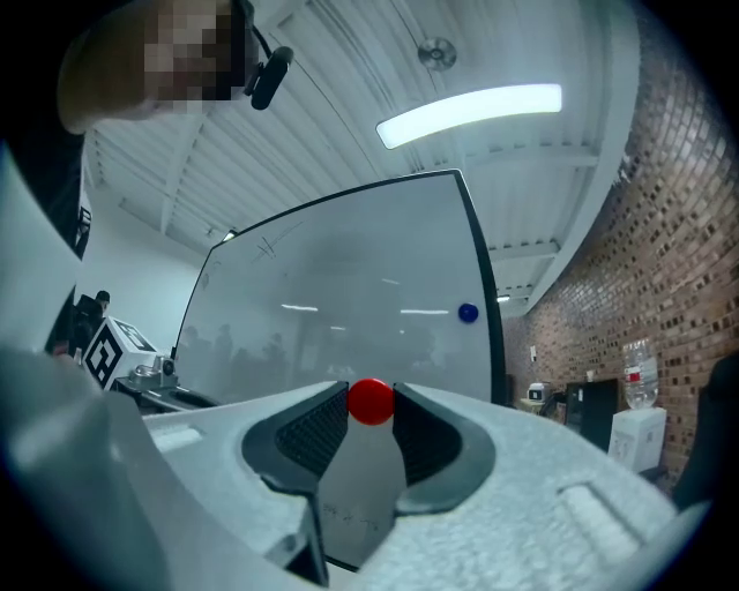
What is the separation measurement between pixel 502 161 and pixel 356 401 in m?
1.863

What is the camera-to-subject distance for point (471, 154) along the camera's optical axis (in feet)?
3.793

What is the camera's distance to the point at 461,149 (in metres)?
0.975

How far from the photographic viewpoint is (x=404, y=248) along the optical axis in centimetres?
32.5

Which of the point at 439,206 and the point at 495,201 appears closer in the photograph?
the point at 439,206

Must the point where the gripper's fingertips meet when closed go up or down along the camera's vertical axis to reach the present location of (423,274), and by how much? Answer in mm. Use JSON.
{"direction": "up", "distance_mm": 92}

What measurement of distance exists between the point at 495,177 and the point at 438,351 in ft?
6.001

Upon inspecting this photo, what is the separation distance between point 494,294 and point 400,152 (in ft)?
5.367

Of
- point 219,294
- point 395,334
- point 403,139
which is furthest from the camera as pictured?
point 403,139

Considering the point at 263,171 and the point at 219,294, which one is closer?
the point at 219,294

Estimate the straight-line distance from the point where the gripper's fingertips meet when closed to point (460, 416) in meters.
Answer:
0.065

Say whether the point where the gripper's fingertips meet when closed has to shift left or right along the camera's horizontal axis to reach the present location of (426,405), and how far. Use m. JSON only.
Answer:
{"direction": "right", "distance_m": 0.032}

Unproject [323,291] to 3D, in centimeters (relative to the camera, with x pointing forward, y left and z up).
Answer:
(35.2, 9.7, 1.1)

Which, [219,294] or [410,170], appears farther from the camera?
[410,170]

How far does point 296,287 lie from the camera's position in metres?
0.384

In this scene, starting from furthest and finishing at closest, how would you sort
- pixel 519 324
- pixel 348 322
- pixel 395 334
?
1. pixel 519 324
2. pixel 348 322
3. pixel 395 334

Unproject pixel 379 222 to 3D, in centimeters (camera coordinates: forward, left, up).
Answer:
(37.6, -1.8, 16.9)

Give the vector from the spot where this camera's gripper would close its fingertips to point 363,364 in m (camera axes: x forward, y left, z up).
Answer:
(0.161, 0.006, -0.054)

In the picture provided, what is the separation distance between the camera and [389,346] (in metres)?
0.264

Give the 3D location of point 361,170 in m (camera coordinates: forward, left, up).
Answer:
(1.472, 0.090, 1.226)

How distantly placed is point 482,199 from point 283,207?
7.638 ft

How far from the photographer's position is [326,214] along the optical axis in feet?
1.507

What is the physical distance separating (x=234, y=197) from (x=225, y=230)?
90.4 cm

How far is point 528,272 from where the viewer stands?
2.401 meters

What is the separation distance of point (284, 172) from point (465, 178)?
69.19 inches

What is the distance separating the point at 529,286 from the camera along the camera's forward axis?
2.872m

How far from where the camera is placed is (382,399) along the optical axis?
98 mm
